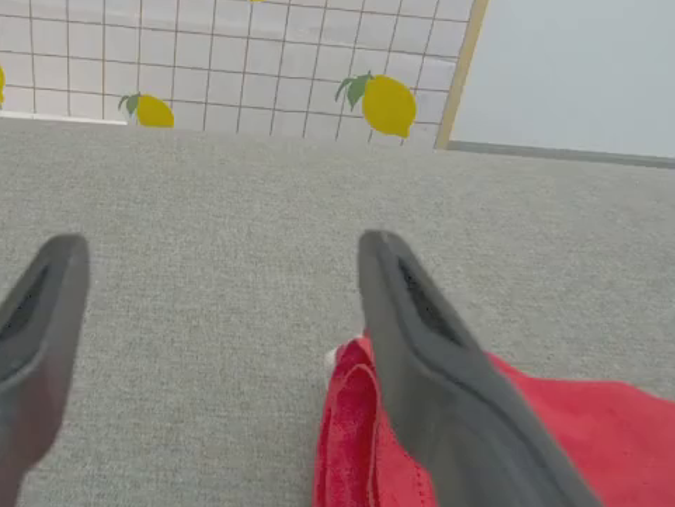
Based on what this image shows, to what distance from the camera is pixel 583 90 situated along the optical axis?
1242mm

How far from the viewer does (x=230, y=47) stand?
916mm

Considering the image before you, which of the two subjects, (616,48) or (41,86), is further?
(616,48)

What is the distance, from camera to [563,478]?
7.3cm

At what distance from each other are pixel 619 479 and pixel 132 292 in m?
0.184

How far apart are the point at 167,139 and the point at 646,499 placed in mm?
329

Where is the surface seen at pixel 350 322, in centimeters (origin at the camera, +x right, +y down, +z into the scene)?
(0.4, 2.8, 29.8)

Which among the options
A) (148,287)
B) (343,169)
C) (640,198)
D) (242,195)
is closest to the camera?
(148,287)

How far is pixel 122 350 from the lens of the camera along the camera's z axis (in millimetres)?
256

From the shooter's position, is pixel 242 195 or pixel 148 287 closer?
pixel 148 287

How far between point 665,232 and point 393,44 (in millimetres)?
601

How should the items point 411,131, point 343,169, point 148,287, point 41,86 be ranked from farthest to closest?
point 411,131, point 41,86, point 343,169, point 148,287

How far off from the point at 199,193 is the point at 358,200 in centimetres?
9.0

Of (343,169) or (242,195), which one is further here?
(343,169)

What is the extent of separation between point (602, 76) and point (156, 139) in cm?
99.8

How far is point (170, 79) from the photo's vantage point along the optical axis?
926mm

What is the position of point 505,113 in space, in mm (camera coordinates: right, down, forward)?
(282, -244, 1241)

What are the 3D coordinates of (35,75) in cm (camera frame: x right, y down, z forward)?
(-41.9, -25.1, 88.7)

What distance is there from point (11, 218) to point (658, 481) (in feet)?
0.914

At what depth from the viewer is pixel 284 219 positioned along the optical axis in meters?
0.359

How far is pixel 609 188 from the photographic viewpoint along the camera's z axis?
0.486 m

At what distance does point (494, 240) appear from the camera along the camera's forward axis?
1.255ft

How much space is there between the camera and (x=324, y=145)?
1.529 ft
